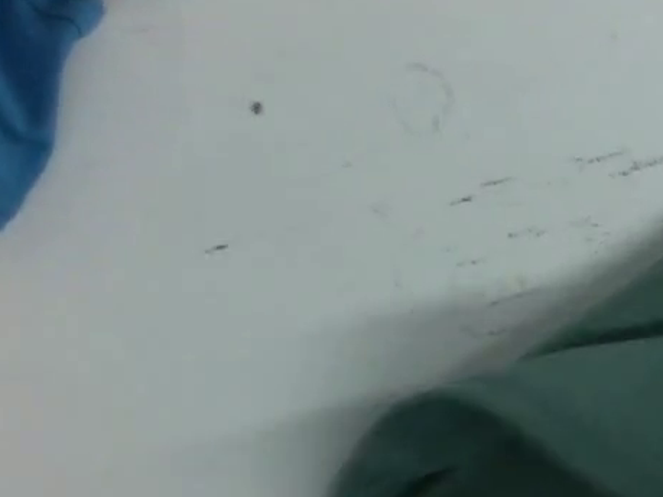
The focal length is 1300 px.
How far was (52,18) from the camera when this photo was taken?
41.5cm

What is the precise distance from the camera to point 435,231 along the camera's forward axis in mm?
412

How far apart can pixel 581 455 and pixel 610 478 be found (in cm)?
1.2

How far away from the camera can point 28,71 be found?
1.339ft

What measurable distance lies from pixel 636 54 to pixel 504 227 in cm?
7.2

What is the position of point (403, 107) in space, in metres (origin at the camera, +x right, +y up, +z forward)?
(0.023, 0.045, 0.420)

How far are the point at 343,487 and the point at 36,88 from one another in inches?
6.02

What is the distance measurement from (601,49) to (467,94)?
0.152 ft

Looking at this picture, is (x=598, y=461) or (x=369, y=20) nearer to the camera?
(x=598, y=461)

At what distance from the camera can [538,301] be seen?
1.335 feet

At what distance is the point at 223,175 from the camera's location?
0.417m

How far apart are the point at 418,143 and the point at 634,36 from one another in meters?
0.079

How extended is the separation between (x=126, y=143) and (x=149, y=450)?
0.097m

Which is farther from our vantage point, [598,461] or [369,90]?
[369,90]

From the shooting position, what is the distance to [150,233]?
1.355ft

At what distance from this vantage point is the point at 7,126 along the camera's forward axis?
0.401m

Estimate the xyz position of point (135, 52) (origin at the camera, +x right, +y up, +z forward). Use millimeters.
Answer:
(-62, 62, 425)

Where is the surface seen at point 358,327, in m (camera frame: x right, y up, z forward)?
(0.009, -0.025, 0.406)

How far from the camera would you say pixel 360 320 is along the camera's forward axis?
0.407m

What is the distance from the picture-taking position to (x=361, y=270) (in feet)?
1.344
